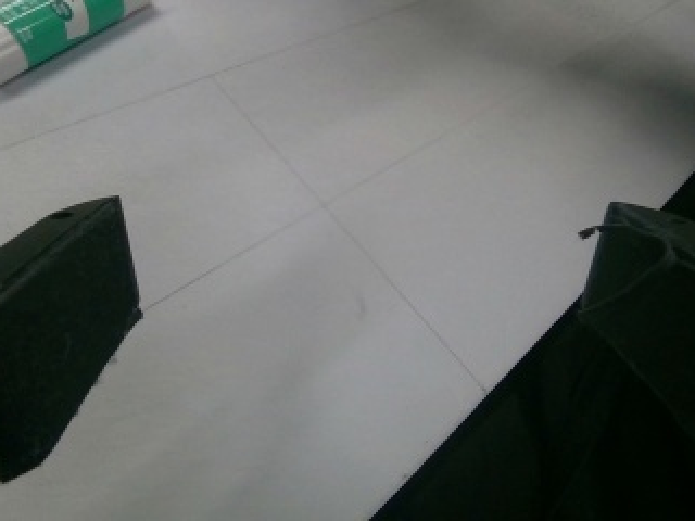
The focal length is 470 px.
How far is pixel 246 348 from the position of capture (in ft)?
0.583

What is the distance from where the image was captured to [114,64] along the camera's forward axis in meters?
0.224

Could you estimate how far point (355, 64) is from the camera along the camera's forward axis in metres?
0.272

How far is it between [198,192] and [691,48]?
42.3 cm

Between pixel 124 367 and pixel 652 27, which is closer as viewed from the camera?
pixel 124 367

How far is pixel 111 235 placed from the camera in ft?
0.266

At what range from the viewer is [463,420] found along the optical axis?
7.42 inches

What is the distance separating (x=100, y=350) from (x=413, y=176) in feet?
0.624

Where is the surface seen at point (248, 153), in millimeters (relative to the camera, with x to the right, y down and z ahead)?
(-47, -51, 222)

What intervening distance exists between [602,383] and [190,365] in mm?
178

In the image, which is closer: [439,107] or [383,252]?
[383,252]

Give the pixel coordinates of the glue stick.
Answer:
(40,31)

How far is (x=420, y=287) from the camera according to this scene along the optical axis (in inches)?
8.36

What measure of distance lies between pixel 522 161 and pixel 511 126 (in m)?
0.026

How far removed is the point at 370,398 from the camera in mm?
182

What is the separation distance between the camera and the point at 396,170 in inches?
9.53

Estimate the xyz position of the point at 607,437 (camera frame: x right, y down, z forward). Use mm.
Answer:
(109, 75, 202)

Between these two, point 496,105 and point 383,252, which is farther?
point 496,105
